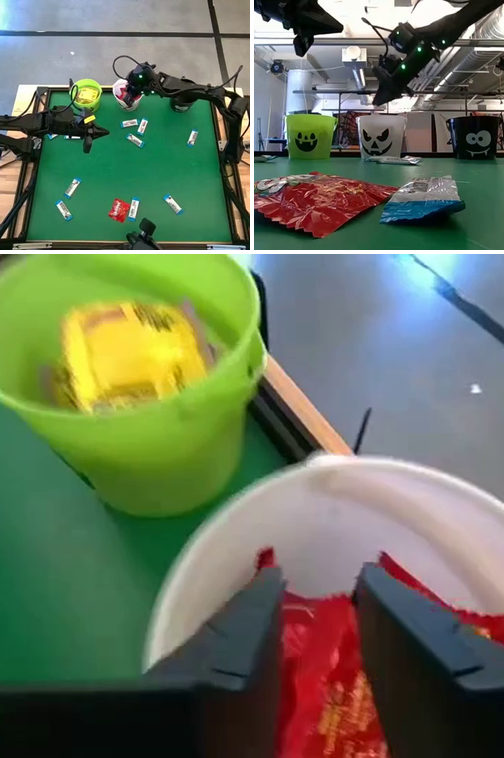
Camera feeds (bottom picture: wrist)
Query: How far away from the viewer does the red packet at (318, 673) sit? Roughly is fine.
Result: 0.15 meters
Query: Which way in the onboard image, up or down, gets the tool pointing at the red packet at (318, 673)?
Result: down
